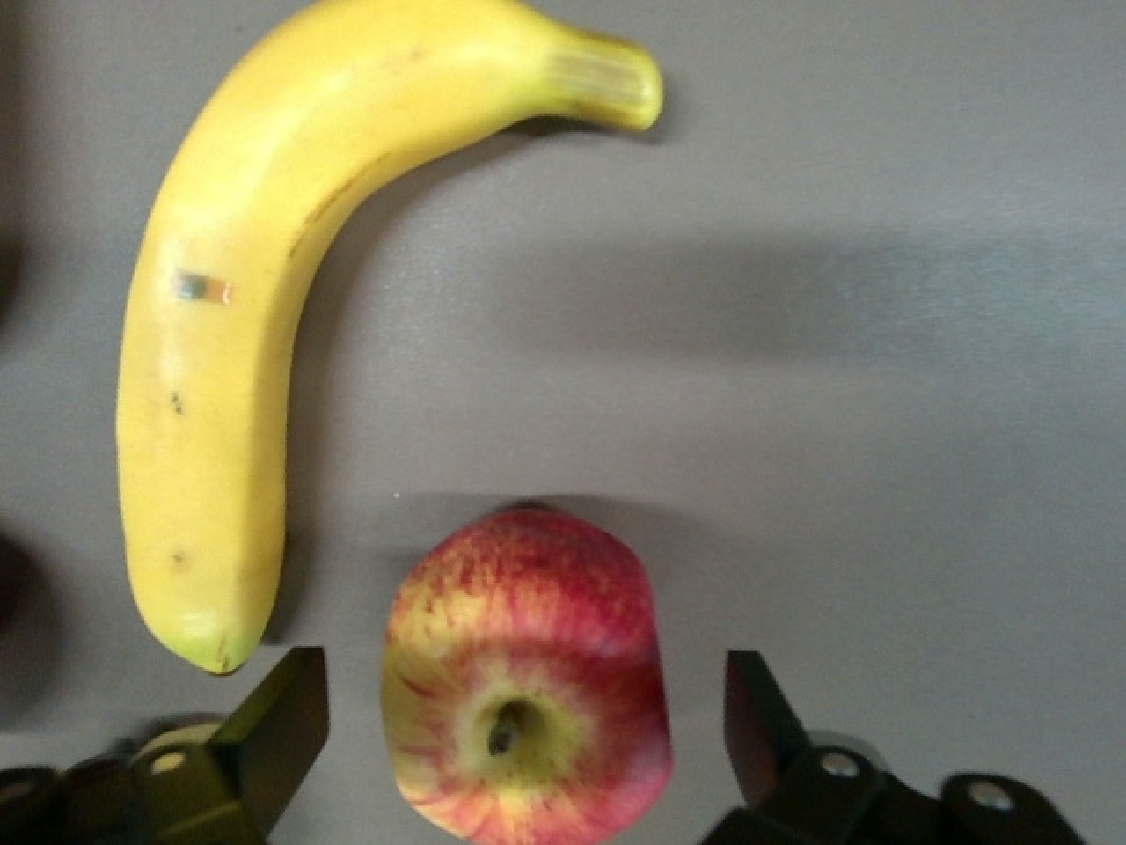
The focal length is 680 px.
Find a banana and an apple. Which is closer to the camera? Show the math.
Banana: pixel (289, 293), depth ≈ 15.7 cm
Apple: pixel (526, 676), depth ≈ 13.6 cm
Compare the depths: 13.6 < 15.7
Closer: apple
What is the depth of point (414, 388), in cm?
18.9
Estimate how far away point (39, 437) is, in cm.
19.7
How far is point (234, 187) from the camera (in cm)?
14.2
